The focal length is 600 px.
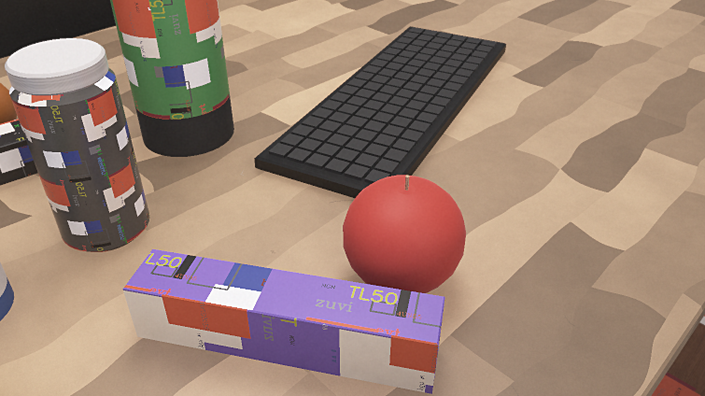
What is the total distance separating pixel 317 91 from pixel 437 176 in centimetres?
20.2

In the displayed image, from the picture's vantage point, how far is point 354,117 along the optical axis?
1.921 ft

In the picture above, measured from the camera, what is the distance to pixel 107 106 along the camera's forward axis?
0.40 metres

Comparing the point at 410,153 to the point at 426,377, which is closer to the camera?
the point at 426,377

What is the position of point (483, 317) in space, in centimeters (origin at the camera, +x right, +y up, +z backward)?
(8.7, -7.9, -40.2)

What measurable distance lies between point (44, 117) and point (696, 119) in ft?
1.96

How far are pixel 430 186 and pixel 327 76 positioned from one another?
342mm

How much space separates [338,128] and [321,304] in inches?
10.06

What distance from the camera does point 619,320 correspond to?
1.311 feet

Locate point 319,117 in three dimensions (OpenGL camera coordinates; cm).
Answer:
(-3.2, 7.9, -58.7)

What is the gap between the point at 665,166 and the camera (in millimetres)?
547

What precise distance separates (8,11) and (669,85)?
82.8 cm

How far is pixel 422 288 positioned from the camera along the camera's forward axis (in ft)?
1.27

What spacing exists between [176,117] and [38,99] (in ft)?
0.54

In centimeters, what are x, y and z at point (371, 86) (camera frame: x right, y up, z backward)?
(2.0, 11.9, -63.9)

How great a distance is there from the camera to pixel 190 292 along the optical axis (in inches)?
14.10

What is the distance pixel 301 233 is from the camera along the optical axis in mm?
470

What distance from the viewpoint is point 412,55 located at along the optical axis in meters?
0.70

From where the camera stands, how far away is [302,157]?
0.53 m
